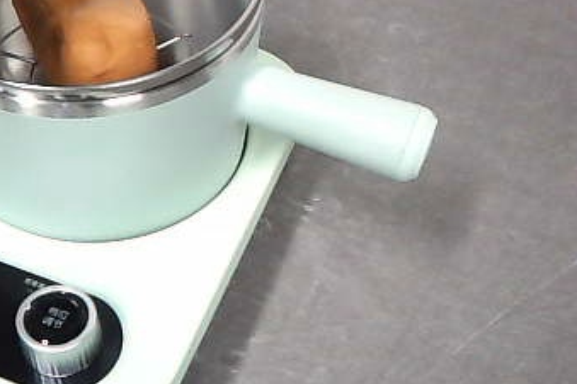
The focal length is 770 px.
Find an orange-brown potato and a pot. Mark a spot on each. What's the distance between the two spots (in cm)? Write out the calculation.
Orange-brown potato: pixel (84, 16), depth: about 32.2 cm
Pot: pixel (114, 160), depth: about 31.2 cm
Gap across the image: about 6.4 cm
Depth gap = 32.2 - 31.2 = 1.0 cm
Distance = sqrt(gap across the image^2 + depth gap^2) = sqrt(6.4^2 + 1.0^2) = 6.5 cm
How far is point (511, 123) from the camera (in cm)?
48.5
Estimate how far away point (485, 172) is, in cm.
46.1
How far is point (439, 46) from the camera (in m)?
0.53
